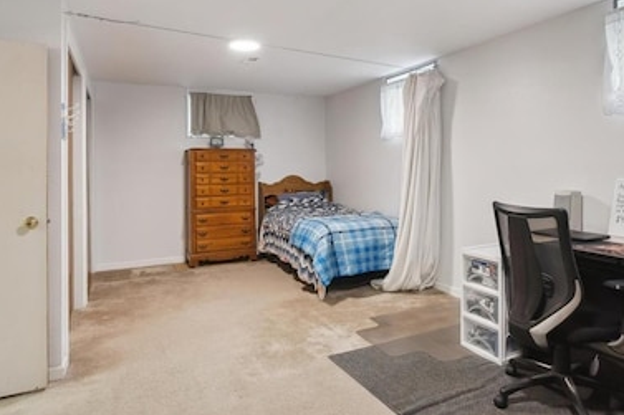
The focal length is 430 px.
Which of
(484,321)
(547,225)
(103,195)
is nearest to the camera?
(547,225)

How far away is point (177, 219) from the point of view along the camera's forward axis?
5.83 metres

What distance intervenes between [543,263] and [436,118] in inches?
93.0

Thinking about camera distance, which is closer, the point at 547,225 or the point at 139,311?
the point at 547,225

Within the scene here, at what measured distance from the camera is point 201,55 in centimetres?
410

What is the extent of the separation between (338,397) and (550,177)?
2.17 m

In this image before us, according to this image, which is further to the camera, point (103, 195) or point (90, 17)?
point (103, 195)

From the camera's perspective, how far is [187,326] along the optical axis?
3.48 meters

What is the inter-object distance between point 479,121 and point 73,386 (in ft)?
11.6

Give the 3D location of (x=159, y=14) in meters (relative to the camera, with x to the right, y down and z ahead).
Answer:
(-1.08, -1.40, 3.02)

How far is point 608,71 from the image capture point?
2.59 meters

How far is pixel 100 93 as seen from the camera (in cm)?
533

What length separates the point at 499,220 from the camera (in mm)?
2273

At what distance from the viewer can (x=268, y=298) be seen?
13.6 ft

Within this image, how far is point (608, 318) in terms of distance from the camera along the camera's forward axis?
2.09m

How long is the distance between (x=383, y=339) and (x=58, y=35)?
9.40 feet

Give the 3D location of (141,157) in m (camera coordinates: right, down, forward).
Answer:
(-2.17, -0.66, 5.59)

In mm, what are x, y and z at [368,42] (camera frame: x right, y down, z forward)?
(502, -1461, 3620)

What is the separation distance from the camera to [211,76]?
5.04 m

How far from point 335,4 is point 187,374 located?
254cm

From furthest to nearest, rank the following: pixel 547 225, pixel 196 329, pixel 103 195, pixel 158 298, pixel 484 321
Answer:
pixel 103 195, pixel 158 298, pixel 196 329, pixel 484 321, pixel 547 225

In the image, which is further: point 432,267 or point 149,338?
point 432,267

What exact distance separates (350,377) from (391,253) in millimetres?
2020
